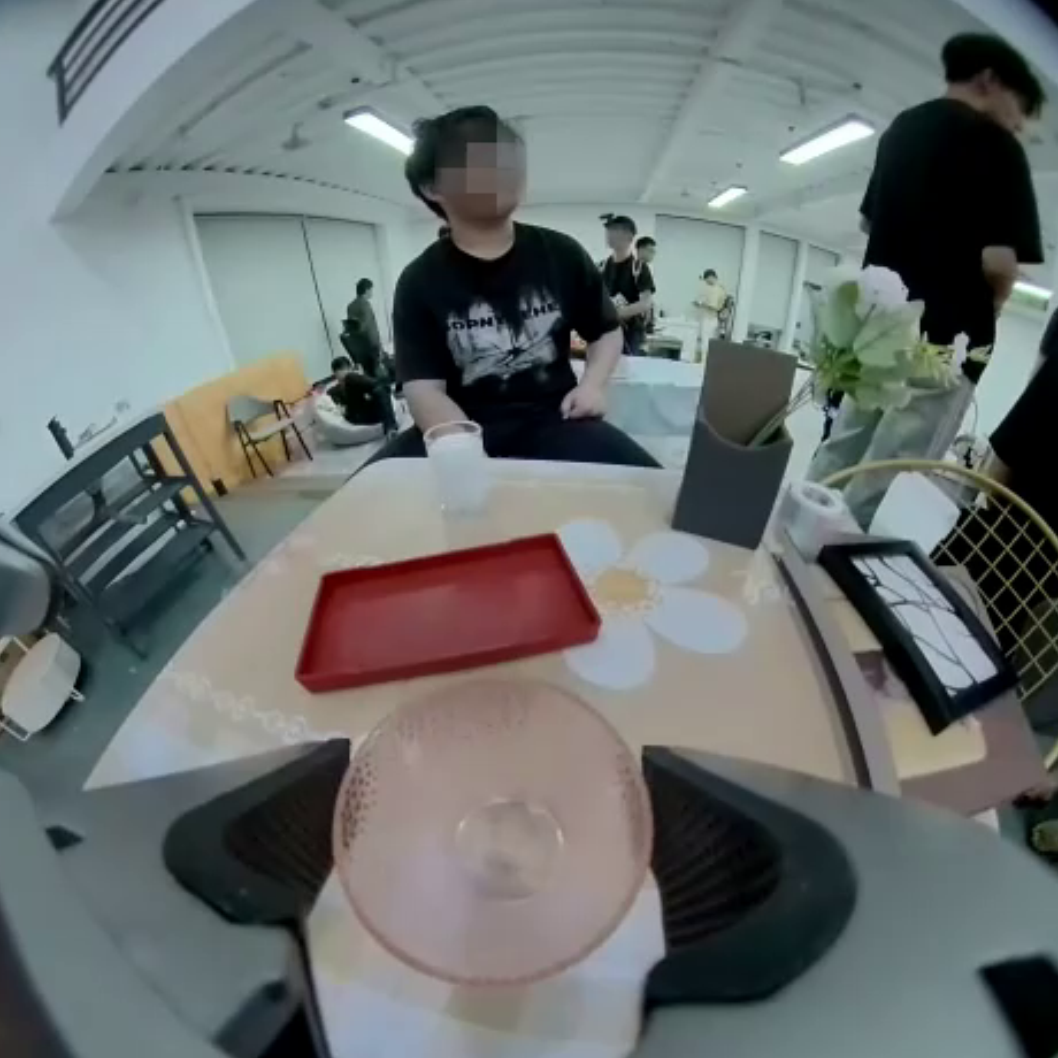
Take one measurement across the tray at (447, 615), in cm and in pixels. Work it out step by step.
Real size ≈ 20.7 cm
Edges: (304, 637), (583, 587)
Size in pixels = √((583 − 304)² + (637 − 587)²) = 283 px
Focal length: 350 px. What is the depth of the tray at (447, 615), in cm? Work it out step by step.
Depth = focal length × real size / size in pixels = 350 × 20.7 / 283 = 25.6 cm
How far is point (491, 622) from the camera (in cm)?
23.9
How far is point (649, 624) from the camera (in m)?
0.228
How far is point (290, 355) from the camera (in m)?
2.711
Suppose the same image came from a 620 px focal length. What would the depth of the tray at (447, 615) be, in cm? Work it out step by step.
Depth = focal length × real size / size in pixels = 620 × 20.7 / 283 = 45.3 cm
